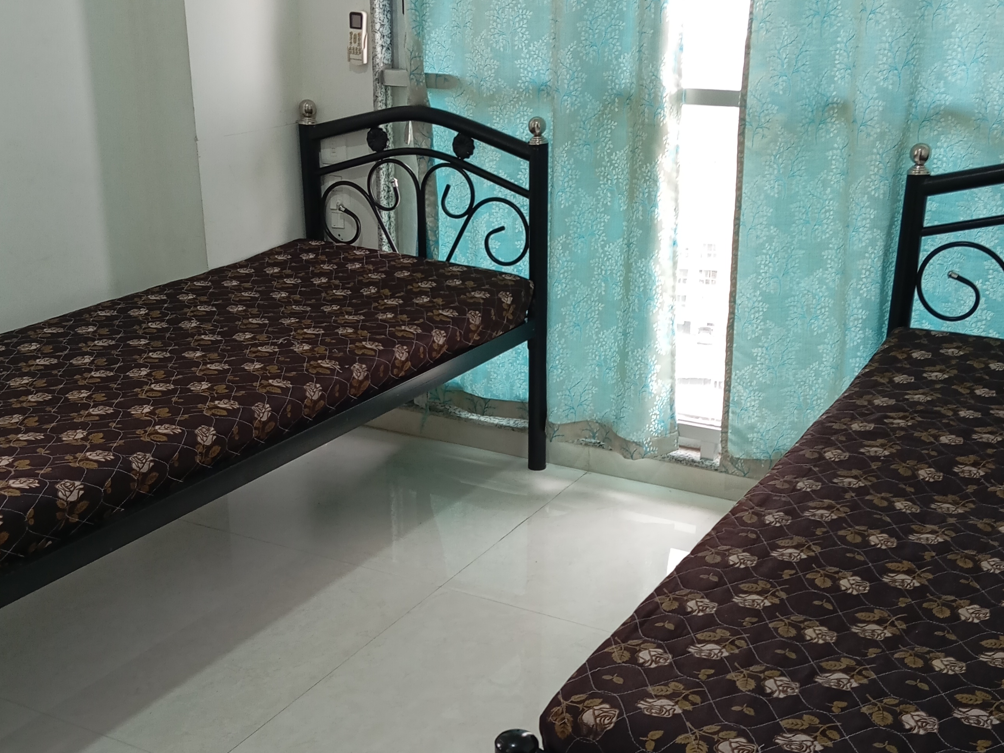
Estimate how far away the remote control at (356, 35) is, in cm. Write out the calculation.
Edge pixels: (358, 10), (357, 65)
True size parallel to the image plane ≈ 15.1 cm
Size in pixels = √((358 − 357)² + (65 − 10)²) = 55 px
Focal length ≈ 1280 px
Distance from the camera = focal length × true size ÷ size in pixels = 1280 × 15.1 ÷ 55 = 351.4 cm
